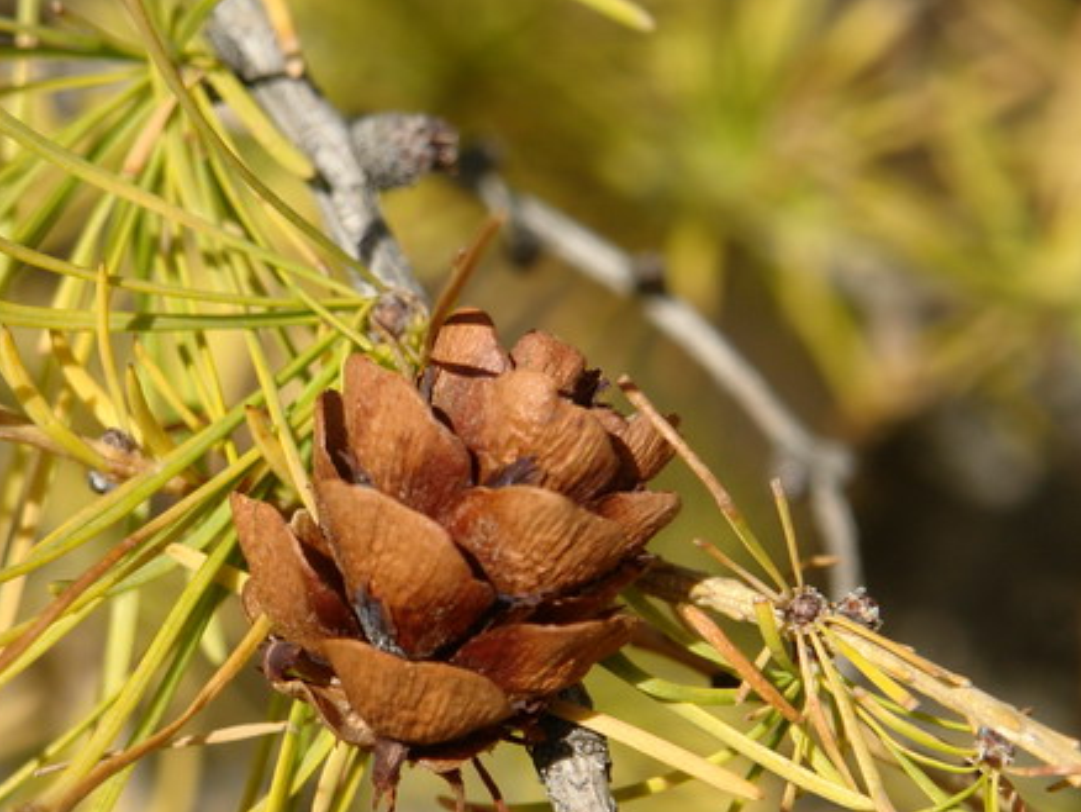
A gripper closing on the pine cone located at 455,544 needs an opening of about 2.2 cm.
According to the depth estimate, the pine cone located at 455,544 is 13.2 cm from the camera.
